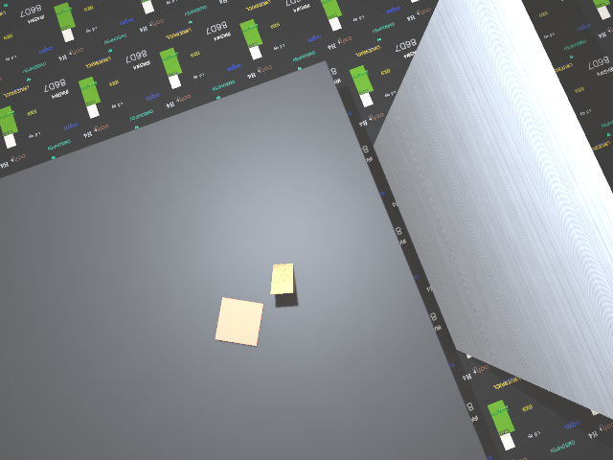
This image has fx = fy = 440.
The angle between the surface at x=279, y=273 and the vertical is 29°.
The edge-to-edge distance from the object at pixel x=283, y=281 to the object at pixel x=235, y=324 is 0.03 m.
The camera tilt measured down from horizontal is 83°.
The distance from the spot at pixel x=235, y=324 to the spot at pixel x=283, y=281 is 0.15 m.
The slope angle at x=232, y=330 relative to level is 0°.
